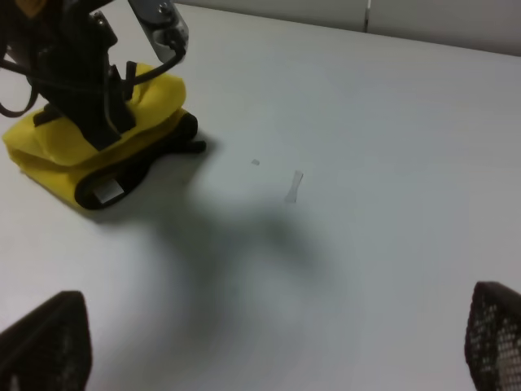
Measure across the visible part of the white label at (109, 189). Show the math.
True size ~ 2.2 cm
Endpoints: (97, 197), (119, 185)
Apparent size = sqrt((119 - 97)**2 + (197 - 185)**2) = 25 px
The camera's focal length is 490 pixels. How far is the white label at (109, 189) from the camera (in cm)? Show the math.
Distance = focal length * true size / apparent size = 490 * 2.2 / 25 = 43.1 cm
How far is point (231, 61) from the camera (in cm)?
61.1
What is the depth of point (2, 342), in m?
0.097
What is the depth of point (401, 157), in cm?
49.4
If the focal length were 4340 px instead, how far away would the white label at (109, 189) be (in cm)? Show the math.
Distance = focal length * true size / apparent size = 4340 * 2.2 / 25 = 381.9 cm
